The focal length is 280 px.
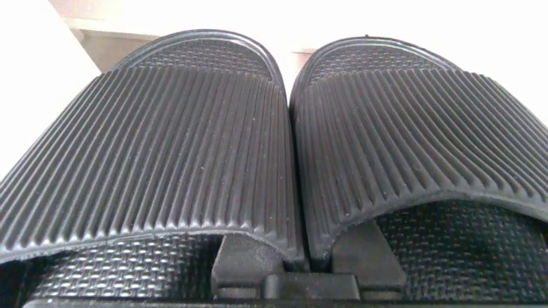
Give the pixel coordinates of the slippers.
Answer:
(188,145)

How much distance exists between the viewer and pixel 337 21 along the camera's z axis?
25.5 cm

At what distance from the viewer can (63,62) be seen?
17.8cm

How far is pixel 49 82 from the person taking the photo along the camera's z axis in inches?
7.29

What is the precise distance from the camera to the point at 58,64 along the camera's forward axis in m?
0.177

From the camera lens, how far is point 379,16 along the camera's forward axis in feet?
0.835

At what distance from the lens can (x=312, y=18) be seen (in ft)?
0.842
